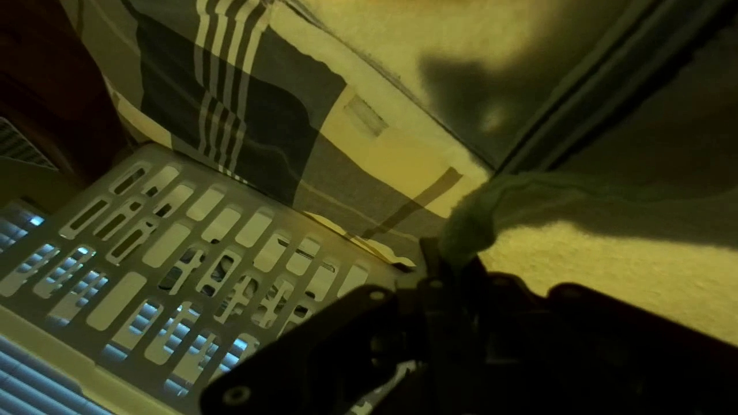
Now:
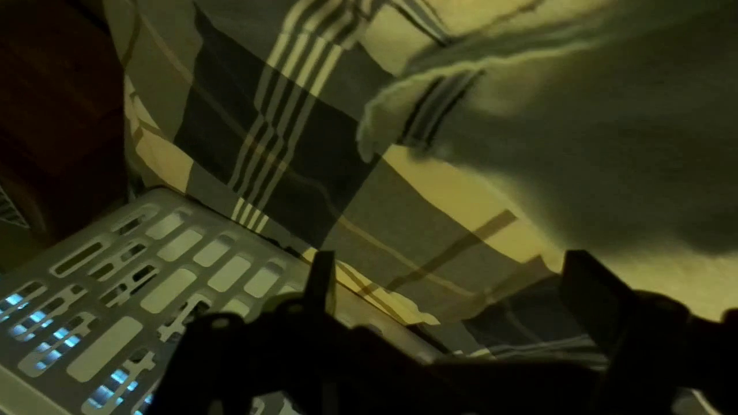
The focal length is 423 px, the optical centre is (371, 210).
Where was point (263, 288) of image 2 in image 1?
[253, 238]
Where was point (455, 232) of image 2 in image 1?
[399, 199]
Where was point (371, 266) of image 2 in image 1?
[341, 220]
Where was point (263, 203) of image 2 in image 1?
[233, 166]
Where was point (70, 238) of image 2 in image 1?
[73, 201]
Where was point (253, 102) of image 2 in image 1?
[196, 79]
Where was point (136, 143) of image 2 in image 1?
[117, 104]
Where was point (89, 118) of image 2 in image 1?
[92, 56]
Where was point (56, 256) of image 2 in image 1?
[66, 216]
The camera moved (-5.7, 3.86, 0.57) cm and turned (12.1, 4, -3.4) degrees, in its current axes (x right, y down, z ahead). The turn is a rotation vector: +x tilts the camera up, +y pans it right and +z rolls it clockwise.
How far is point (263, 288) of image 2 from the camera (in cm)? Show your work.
Match in image 1: (253, 238)
Lens distortion: small
With the camera's turn undone = (253, 238) rotated by (-12.1, -4, 3.4) degrees = (211, 324)
Shift in x = 211 - 263 = -52 px
Pixels from centre = 211 - 371 = -160 px
Depth = (focal length * move right - pixels from centre * move ahead) / shift = (423 * (-5.7) - (-160) * 0.57) / (-52) = (-2411.1 - (-91.2)) / (-52) = -2319.9 / (-52) = 44.6 cm
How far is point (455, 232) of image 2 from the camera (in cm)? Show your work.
Match in image 1: (399, 199)
Lens distortion: small
With the camera's turn undone = (399, 199) rotated by (-12.1, -4, 3.4) degrees = (367, 290)
Shift in x = 367 - 455 = -88 px
Pixels from centre = 367 - 371 = -4 px
Depth = (focal length * move right - pixels from centre * move ahead) / shift = (423 * (-5.7) - (-4) * 0.57) / (-88) = (-2411.1 - (-2.28)) / (-88) = -2408.82 / (-88) = 27.4 cm
